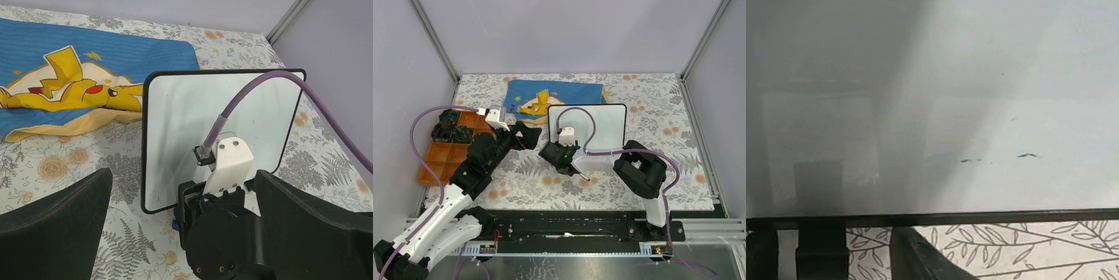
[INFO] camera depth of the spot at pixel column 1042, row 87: 93 millimetres
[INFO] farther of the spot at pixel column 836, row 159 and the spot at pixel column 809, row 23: the spot at pixel column 836, row 159
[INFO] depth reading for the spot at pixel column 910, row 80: 85 millimetres
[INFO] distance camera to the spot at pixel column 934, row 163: 110 millimetres
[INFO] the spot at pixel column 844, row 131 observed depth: 95 millimetres
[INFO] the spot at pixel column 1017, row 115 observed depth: 99 millimetres
